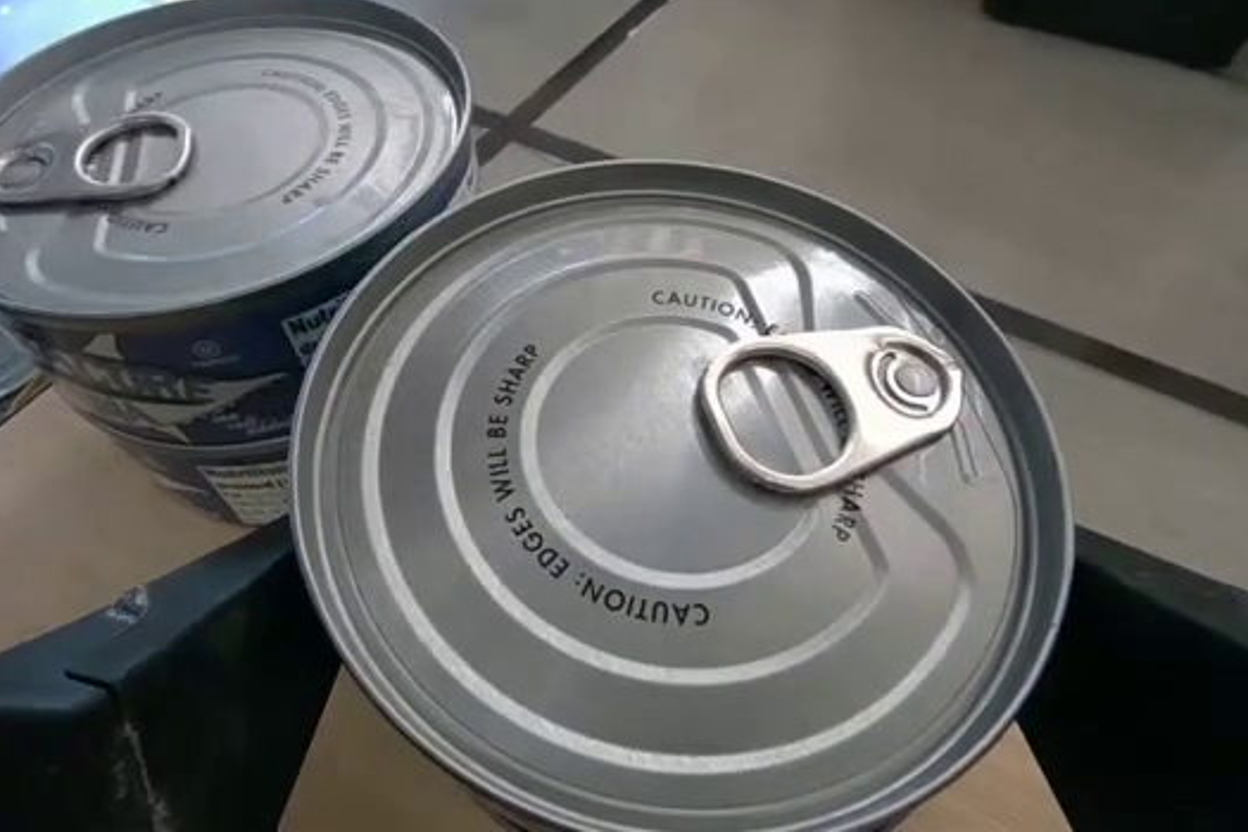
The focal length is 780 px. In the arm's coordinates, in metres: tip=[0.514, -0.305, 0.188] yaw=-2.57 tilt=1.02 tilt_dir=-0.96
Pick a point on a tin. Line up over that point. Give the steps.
Tin: at (681, 500)
Spot straight below the gripper: (675, 533)
Offset right in the picture ≈ 0.000 m
Offset up in the picture ≈ -0.009 m (measured parallel to the ground, though from here the point appears above the landing spot)
Picture right, in the arm's axes = (cos(yaw), sin(yaw)) = (cos(-2.57), sin(-2.57)) = (-0.841, -0.541)
Picture up, in the arm's axes = (-sin(yaw), cos(yaw)) = (0.541, -0.841)
Move = offset right × picture right + offset up × picture up = 0.000 × (-0.841, -0.541) + (-0.009) × (0.541, -0.841) = (-0.005, 0.008) m
Goal = tip + move = (0.514, -0.305) + (-0.005, 0.008) = (0.509, -0.297) m
Distance to move = √((-0.005)² + 0.008²) = 0.009 m
Lined up before moving (within 0.02 m)? 0.009 < 0.02, so yes
